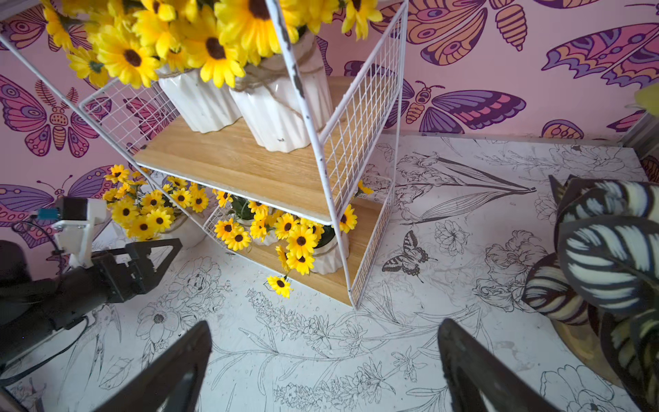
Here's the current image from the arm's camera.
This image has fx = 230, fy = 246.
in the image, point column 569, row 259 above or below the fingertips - above
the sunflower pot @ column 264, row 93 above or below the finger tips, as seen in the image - above
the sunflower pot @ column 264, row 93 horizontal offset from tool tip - left 5.0 cm
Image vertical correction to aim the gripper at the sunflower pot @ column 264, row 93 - up
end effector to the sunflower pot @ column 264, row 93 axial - 14.1 cm
